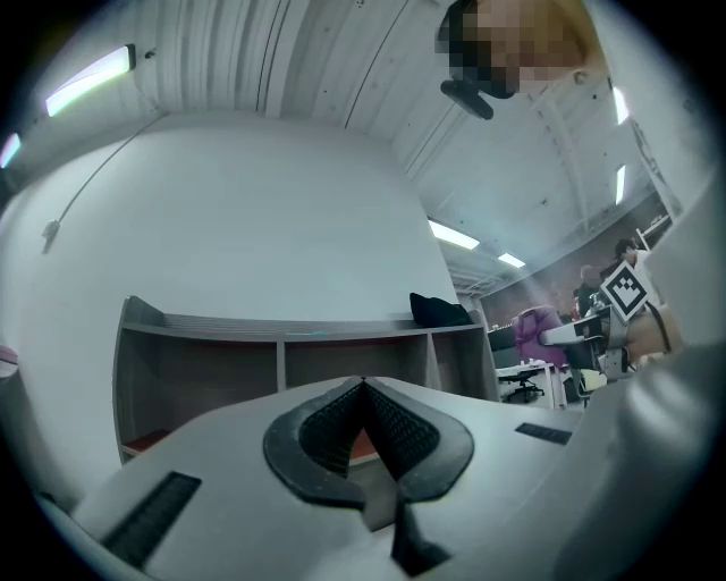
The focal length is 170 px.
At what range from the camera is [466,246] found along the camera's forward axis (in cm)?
218.6

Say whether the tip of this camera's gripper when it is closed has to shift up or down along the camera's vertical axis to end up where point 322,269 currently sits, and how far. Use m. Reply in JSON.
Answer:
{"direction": "up", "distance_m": 0.112}

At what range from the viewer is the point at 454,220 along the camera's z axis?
2149mm

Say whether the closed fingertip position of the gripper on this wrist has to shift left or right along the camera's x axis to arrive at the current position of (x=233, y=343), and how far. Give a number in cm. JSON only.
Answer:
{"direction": "left", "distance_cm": 23.1}

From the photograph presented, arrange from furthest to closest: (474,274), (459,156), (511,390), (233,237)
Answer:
(474,274)
(511,390)
(459,156)
(233,237)

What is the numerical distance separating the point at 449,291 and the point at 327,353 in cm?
55.7

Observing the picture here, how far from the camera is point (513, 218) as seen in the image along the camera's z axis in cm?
201.8

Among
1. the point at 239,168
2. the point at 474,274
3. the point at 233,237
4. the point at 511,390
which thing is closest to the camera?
the point at 233,237

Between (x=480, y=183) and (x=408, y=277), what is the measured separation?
192.0 cm

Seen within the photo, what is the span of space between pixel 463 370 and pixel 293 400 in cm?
63.5

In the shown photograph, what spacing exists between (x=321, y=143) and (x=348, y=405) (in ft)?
3.980

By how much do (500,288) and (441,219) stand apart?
137.08 inches

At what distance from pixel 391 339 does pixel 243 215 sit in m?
0.581

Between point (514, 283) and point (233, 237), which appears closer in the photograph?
point (233, 237)

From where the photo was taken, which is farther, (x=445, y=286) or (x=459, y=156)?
(x=459, y=156)

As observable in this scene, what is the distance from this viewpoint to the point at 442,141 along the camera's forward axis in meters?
1.181

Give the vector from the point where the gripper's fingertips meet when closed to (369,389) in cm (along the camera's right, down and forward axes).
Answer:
(-0.4, 1.0, -1.1)

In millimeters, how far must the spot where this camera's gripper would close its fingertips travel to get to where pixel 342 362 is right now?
329

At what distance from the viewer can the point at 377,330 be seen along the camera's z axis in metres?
0.474

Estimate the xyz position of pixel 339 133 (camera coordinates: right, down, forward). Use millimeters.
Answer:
(-172, -1143, 988)

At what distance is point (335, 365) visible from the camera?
1.302 feet

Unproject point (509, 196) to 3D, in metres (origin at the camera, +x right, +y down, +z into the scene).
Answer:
(1.927, -1.219, 1.675)

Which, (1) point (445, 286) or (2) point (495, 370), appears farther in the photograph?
(1) point (445, 286)

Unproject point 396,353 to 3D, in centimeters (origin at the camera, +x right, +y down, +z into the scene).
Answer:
(9.6, 18.6, 47.3)

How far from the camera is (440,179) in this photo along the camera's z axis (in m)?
1.569

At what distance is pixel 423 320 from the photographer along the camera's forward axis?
1.586 ft

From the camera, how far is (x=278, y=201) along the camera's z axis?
531 millimetres
